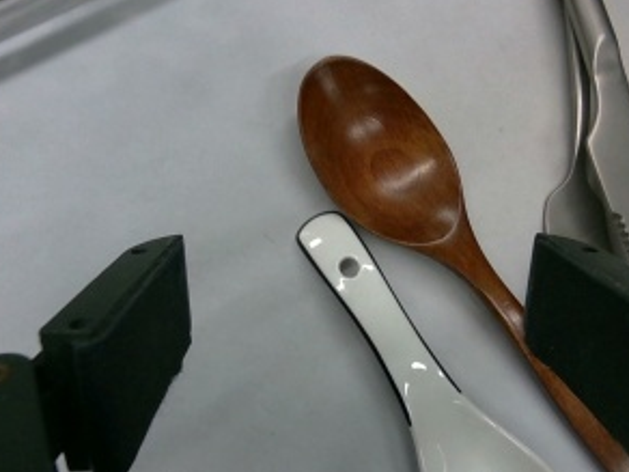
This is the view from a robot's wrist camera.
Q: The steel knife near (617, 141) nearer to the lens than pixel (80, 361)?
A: no
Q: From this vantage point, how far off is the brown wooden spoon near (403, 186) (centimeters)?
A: about 14.3 cm
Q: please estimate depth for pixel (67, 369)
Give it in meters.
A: about 0.063 m
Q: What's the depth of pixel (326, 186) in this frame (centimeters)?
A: about 14.3 cm
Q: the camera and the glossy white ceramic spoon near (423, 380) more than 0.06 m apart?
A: yes
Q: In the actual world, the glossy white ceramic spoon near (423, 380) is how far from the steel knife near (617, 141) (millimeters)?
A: about 102 mm
